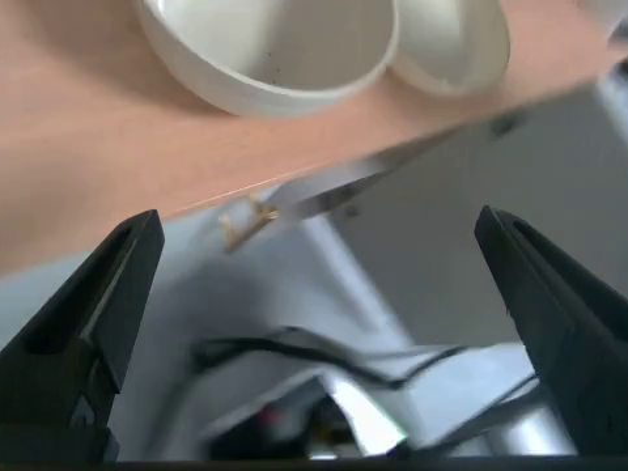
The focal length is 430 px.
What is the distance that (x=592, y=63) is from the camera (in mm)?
463

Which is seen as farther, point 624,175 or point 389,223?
point 389,223

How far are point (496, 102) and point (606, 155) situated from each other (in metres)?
0.276

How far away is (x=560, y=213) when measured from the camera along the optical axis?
617mm

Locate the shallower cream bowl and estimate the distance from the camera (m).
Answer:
(457,45), 0.365 m

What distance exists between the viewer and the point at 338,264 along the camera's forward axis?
3.892 ft

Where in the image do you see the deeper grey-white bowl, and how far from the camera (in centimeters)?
(272, 45), 27.7 centimeters

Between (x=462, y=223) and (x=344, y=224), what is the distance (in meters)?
0.340

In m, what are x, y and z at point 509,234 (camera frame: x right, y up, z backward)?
(0.055, 0.000, -0.124)

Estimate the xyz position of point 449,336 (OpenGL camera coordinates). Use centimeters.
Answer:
(28.7, -21.7, -92.2)

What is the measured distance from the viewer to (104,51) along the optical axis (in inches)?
8.75

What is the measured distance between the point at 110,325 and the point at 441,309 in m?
0.882

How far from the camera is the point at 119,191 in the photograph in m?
0.204

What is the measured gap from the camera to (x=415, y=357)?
4.205 feet

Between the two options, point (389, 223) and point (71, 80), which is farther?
point (389, 223)

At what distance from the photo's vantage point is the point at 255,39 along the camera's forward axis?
27.2cm

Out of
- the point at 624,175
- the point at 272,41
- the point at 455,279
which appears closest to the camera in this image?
the point at 272,41

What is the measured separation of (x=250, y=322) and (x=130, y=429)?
1.129 ft

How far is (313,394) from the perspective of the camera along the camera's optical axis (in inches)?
31.23
